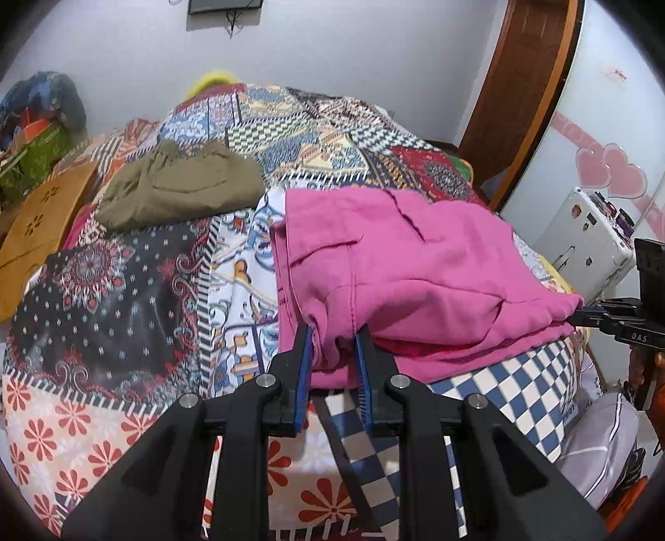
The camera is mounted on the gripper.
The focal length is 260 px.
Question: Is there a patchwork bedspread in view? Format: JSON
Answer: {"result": true}

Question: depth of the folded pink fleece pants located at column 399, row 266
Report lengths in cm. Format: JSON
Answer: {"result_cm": 13.5}

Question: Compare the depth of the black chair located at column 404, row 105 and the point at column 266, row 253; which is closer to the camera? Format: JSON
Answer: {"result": null}

